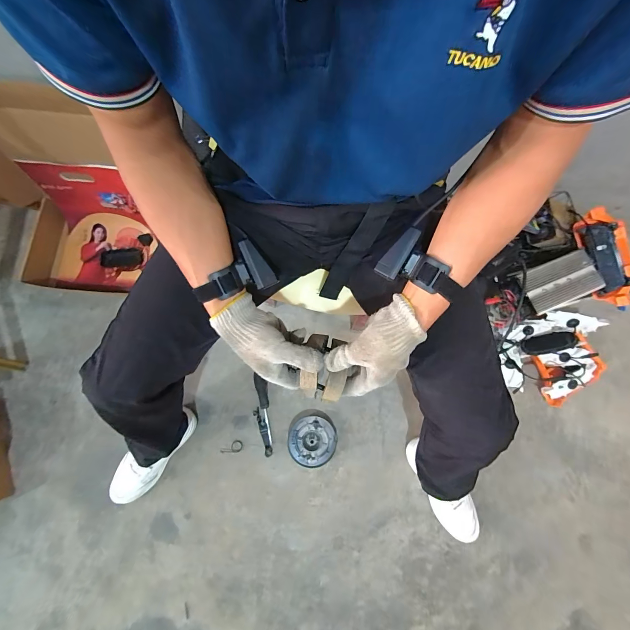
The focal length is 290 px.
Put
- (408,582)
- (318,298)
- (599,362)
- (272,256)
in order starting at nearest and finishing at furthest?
1. (272,256)
2. (318,298)
3. (408,582)
4. (599,362)

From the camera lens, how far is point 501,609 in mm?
739

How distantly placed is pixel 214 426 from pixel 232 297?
576 mm

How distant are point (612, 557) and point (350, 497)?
702 millimetres

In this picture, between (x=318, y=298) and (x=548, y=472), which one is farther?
(x=548, y=472)

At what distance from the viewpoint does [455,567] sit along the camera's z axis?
75.7cm

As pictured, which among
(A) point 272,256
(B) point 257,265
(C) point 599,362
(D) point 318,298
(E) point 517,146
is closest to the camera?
(E) point 517,146

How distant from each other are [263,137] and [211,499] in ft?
2.81

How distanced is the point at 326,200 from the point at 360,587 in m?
0.92

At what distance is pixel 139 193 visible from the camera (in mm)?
324

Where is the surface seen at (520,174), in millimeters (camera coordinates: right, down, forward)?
(197, -135, 281)

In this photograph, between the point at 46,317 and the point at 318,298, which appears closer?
the point at 318,298

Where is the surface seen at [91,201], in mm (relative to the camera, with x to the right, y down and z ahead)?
(-653, -333, 857)

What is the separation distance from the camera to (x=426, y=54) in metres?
0.18

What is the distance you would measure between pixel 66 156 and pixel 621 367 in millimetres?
1717

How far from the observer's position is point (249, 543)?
75.2 centimetres

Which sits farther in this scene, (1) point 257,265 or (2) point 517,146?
(1) point 257,265

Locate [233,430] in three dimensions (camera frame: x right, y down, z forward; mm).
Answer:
(-227, 322, 815)

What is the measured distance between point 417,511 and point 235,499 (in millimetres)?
485

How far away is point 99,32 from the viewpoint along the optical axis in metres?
0.20

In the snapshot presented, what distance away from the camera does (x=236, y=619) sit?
2.347 ft

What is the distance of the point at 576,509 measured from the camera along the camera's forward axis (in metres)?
0.80

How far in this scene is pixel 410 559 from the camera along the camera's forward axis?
761mm
